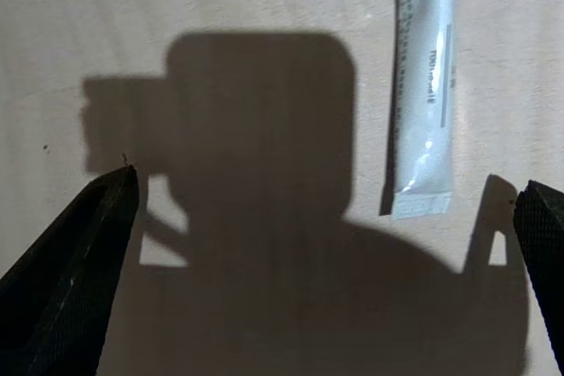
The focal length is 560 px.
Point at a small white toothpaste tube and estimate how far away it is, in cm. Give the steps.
Position in the image: (424, 7)
Edge pixels: (397, 56), (452, 58)
Apparent size = sqrt((452 - 397)^2 + (58 - 56)^2) = 55 px
Actual size: about 1.3 cm
Distance = focal length * actual size / apparent size = 560 * 1.3 / 55 = 13.2 cm
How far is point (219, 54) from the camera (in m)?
0.138
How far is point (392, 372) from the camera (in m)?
0.152
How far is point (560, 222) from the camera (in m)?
0.107
